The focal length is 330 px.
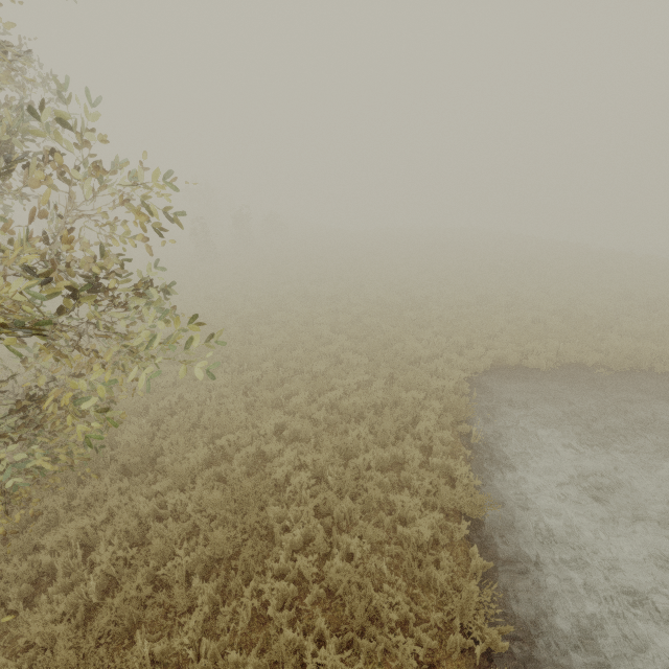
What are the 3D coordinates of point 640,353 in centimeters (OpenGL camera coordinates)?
(995, -63, -1089)

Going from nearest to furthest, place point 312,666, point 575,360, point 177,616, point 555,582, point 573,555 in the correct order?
point 312,666 → point 177,616 → point 555,582 → point 573,555 → point 575,360

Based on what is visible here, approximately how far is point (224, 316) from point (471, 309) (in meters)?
11.4

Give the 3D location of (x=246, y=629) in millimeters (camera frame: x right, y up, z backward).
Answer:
(-1242, -4152, -4703)

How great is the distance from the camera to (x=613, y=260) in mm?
24500

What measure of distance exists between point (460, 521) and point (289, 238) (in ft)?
114

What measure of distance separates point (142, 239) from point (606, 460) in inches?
390

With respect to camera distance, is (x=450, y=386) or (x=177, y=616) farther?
(x=450, y=386)

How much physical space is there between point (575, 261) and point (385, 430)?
76.1 ft

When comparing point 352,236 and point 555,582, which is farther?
point 352,236

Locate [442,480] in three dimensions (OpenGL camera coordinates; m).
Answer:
(2.10, -2.83, -6.48)

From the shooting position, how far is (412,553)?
5402 mm

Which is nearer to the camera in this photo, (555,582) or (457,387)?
(555,582)

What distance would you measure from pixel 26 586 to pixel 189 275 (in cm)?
1956

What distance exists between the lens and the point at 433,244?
3080 cm

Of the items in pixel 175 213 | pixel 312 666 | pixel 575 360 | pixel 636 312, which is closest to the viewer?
pixel 175 213

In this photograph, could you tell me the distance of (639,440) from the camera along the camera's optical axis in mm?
8156

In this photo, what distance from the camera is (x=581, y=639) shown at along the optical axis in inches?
184

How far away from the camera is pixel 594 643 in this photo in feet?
15.2

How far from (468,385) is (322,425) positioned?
15.7 feet

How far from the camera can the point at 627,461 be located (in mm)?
7578
